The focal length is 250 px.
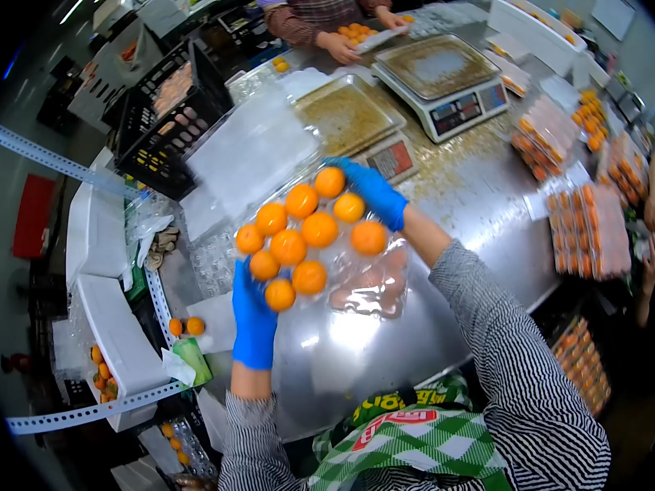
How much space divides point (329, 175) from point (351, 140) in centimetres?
22.1

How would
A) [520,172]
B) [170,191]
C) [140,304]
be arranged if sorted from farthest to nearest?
1. [170,191]
2. [140,304]
3. [520,172]

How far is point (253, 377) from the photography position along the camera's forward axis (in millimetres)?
319

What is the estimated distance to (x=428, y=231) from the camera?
0.325m

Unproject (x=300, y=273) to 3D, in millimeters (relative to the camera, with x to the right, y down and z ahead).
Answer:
(-39, 40, 363)

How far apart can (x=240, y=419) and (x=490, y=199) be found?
700 millimetres

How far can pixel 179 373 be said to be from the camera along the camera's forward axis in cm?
54.5

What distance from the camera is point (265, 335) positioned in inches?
13.62

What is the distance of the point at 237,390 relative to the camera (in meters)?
0.306

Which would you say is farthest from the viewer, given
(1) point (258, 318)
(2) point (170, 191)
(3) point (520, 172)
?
(2) point (170, 191)

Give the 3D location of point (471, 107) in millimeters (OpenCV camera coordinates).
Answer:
(397, -394, 542)

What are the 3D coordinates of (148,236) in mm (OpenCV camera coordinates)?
(-612, -33, 695)

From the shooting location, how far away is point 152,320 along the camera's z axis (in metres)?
0.637

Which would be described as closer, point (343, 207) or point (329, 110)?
point (343, 207)

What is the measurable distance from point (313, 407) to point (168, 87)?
1.087 metres

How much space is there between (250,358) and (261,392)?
5.6cm

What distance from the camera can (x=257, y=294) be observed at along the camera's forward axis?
0.382 m

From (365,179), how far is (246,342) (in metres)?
0.286

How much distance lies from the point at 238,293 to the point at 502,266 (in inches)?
22.85

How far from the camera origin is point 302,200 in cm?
37.7

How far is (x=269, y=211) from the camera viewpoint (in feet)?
1.262

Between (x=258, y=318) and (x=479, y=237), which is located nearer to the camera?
(x=258, y=318)
